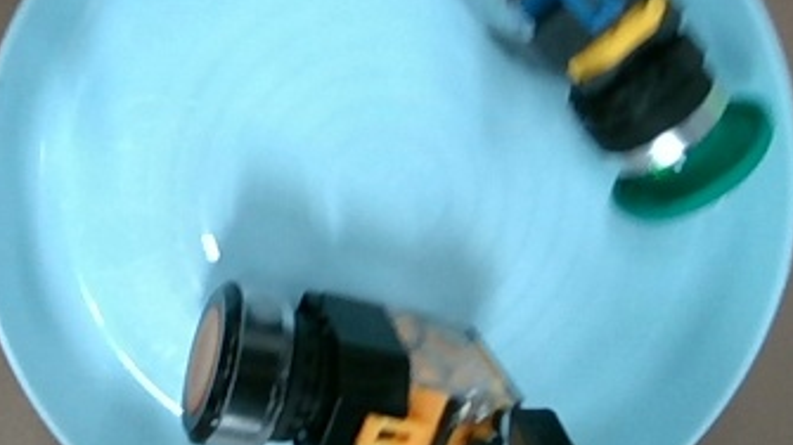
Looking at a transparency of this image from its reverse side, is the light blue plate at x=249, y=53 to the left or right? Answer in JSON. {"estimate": "right"}
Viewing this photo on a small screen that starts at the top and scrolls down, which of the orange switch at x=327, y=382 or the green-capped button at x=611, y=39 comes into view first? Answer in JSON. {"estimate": "the green-capped button"}
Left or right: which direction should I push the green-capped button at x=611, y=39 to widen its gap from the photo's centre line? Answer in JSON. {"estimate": "right"}
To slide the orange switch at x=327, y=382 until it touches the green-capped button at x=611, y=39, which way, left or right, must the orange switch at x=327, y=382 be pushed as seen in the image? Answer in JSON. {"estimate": "right"}
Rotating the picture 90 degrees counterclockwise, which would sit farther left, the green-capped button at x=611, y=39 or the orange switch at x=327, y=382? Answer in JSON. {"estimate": "the green-capped button"}
